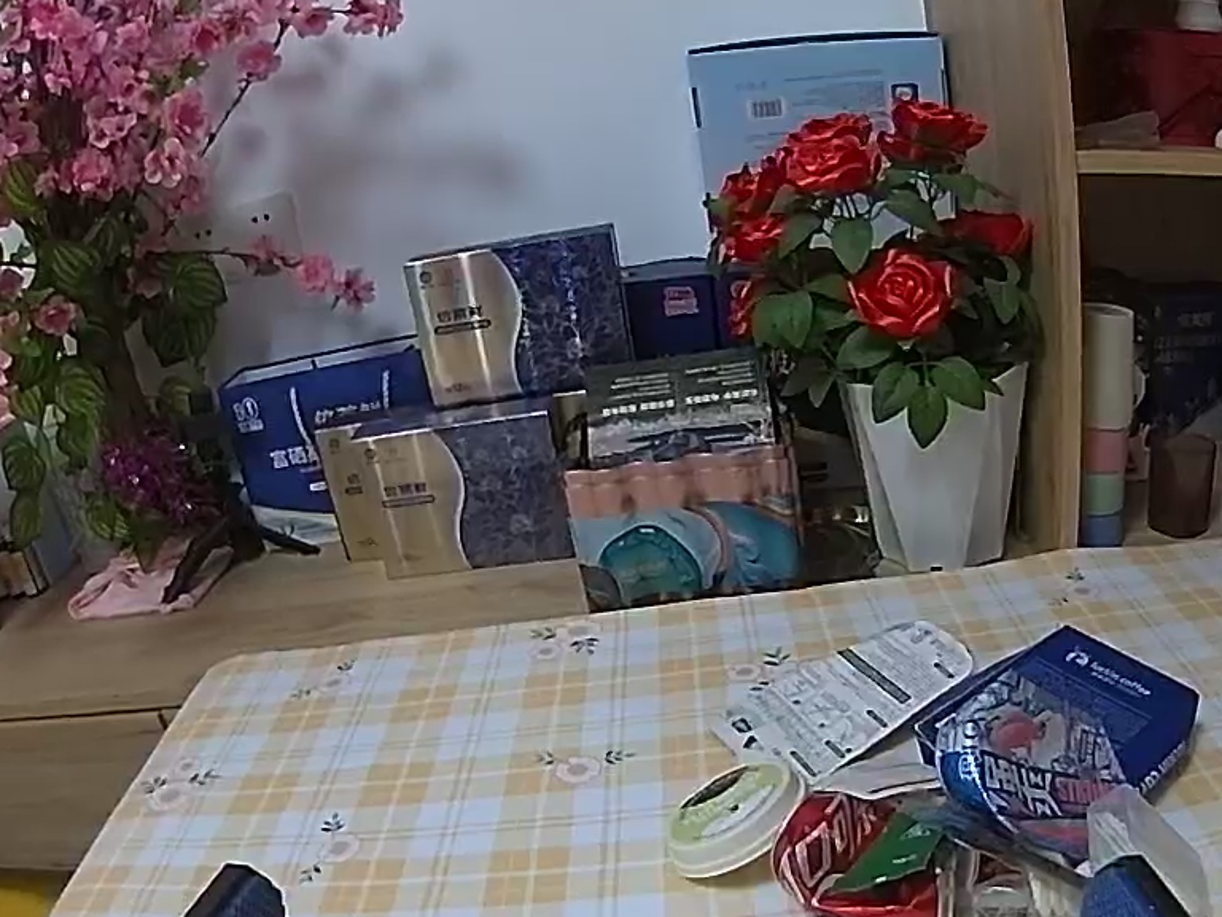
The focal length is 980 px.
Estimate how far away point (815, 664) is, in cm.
69.0
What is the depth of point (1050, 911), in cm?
43.5
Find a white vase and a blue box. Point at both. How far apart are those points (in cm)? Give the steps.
White vase: pixel (941, 500), depth ≈ 84.2 cm
Blue box: pixel (756, 91), depth ≈ 92.4 cm
Gap in the image plane ≈ 46.2 cm
Depth gap = 92.4 − 84.2 = 8.2 cm
Straight-line distance = √(gap in the image plane² + depth gap²) = √(46.2² + 8.2²) = 46.9 cm
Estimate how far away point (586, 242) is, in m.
0.92
